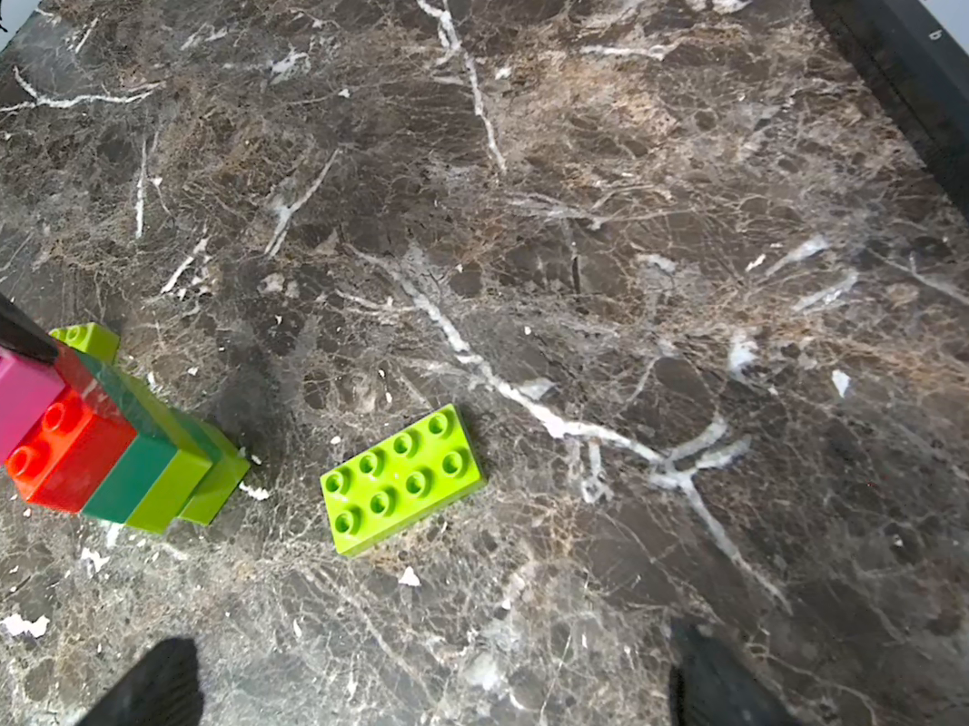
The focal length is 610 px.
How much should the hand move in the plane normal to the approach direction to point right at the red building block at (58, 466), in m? Left by 0.120 m / down by 0.039 m.
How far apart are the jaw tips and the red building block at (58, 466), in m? 0.155 m.
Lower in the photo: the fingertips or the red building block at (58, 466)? The fingertips.
